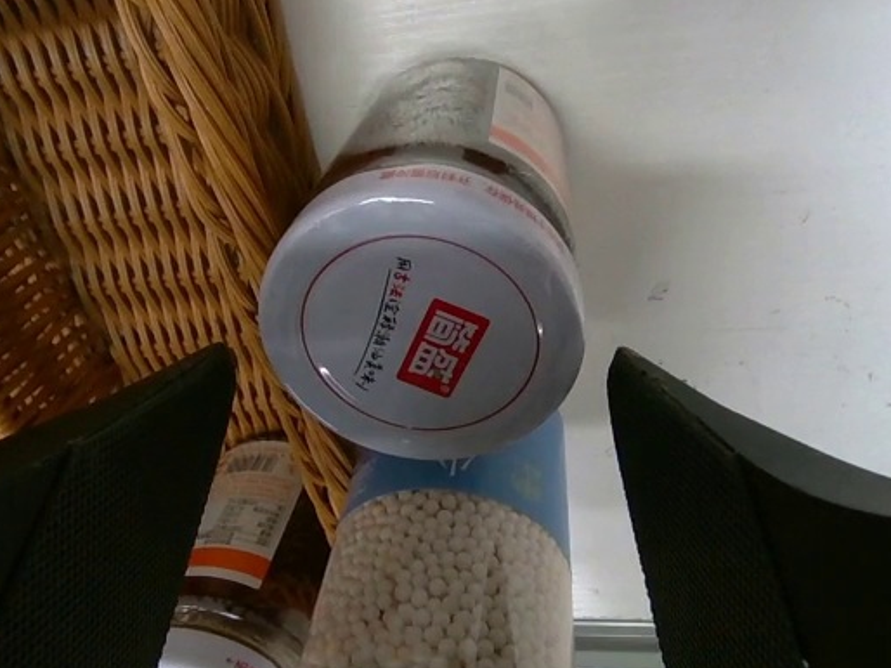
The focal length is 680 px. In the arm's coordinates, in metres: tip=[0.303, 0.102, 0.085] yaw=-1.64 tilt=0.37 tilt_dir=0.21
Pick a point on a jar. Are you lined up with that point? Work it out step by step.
Jar: pixel (444, 594)
Spot straight below the gripper: (418, 359)
Offset right in the image ≈ 0.010 m
Offset up in the image ≈ -0.030 m
Image right, in the arm's axes = (cos(yaw), sin(yaw)) = (cos(-1.64), sin(-1.64)) = (-0.069, -0.998)
Image up, in the arm's axes = (-sin(yaw), cos(yaw)) = (0.998, -0.069)
Move = offset right * image right + offset up * image up = 0.010 * (-0.069, -0.998) + (-0.030) * (0.998, -0.069) = (-0.031, -0.008) m
New position = tip + move = (0.303, 0.102) + (-0.031, -0.008) = (0.272, 0.094) m
Length of the move = sqrt((-0.031)^2 + (-0.008)^2) = 0.032 m
Lined up (within 0.02 m)? 0.032 >= 0.02, so no
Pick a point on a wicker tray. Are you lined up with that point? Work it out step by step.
Wicker tray: pixel (106, 160)
Spot straight below the gripper: (418, 359)
Offset right in the image ≈ -0.109 m
Offset up in the image ≈ 0.016 m
Image right, in the arm's axes = (cos(yaw), sin(yaw)) = (cos(-1.64), sin(-1.64)) = (-0.069, -0.998)
Image up, in the arm's axes = (-sin(yaw), cos(yaw)) = (0.998, -0.069)
Move = offset right * image right + offset up * image up = -0.109 * (-0.069, -0.998) + 0.016 * (0.998, -0.069) = (0.023, 0.108) m
New position = tip + move = (0.303, 0.102) + (0.023, 0.108) = (0.326, 0.210) m
Length of the move = sqrt(0.023^2 + 0.108^2) = 0.110 m
Lined up (within 0.02 m)? 0.110 >= 0.02, so no
